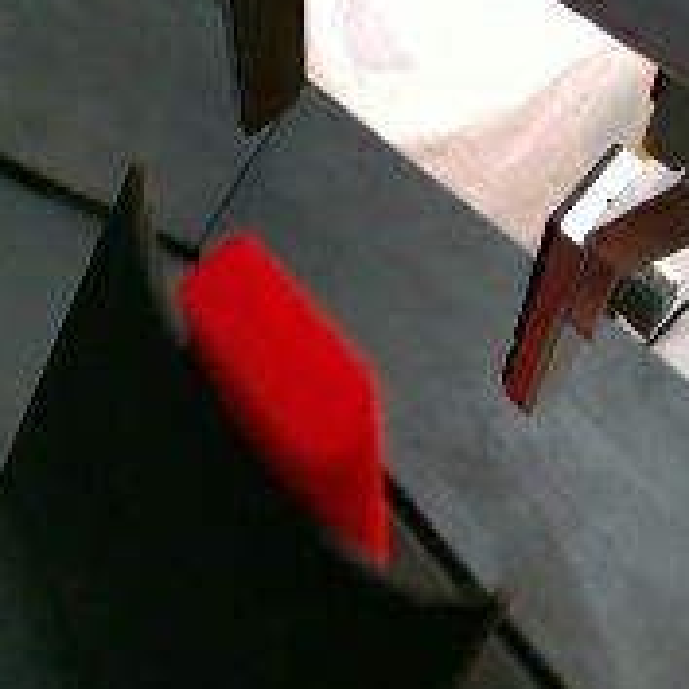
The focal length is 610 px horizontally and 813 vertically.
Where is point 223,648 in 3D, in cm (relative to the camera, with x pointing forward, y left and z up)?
(12.1, 2.4, -4.5)

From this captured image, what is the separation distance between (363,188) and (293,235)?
73 millimetres

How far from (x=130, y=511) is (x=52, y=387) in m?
0.041

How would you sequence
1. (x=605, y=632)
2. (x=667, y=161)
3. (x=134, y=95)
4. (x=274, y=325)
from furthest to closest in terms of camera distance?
(x=134, y=95)
(x=605, y=632)
(x=274, y=325)
(x=667, y=161)

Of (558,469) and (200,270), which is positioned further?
(558,469)

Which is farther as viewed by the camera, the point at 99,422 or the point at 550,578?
the point at 550,578

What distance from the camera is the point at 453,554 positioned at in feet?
1.083

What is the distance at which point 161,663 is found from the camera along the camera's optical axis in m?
0.129

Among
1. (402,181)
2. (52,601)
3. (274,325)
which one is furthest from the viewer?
(402,181)

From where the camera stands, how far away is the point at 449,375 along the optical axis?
39.8 cm

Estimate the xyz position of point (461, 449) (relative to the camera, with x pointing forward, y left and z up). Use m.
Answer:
(0.366, -0.070, -0.047)

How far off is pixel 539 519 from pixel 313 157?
0.989 ft

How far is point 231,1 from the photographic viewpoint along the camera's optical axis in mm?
130

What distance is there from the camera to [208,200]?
1.555ft

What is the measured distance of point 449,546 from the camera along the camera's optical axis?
0.332 metres

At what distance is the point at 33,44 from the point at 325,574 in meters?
0.345

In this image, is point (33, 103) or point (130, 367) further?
point (33, 103)

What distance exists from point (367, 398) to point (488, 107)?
0.529 m

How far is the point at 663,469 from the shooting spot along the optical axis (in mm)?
363

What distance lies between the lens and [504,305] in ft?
1.429

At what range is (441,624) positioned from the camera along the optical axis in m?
0.099

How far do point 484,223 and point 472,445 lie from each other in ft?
0.556

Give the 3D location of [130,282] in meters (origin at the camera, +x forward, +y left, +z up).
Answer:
(0.149, 0.052, 0.011)
